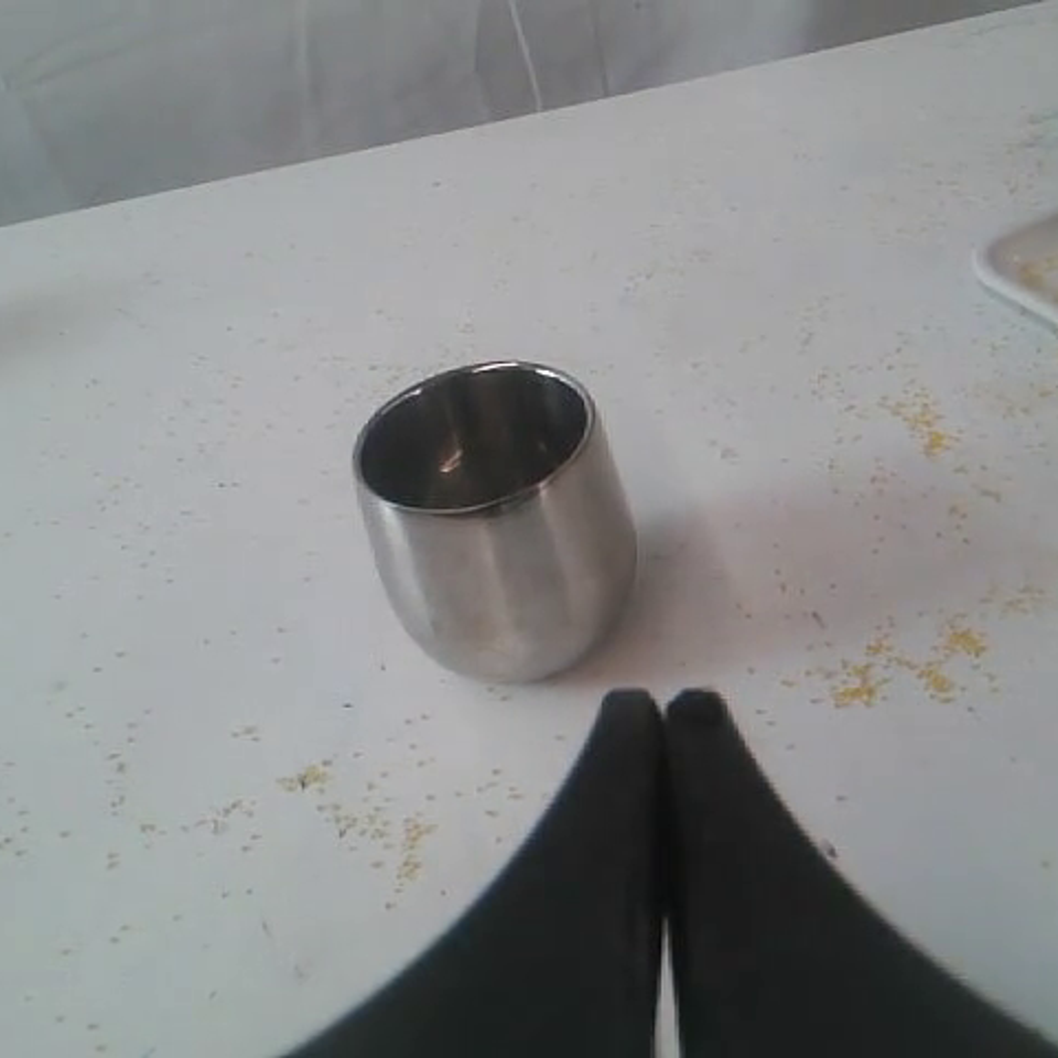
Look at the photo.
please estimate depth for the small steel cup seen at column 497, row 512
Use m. 0.268m
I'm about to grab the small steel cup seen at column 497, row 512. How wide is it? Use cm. 6.8cm
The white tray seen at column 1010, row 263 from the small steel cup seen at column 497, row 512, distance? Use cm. 29.2cm
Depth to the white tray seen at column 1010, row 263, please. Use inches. 18.3in
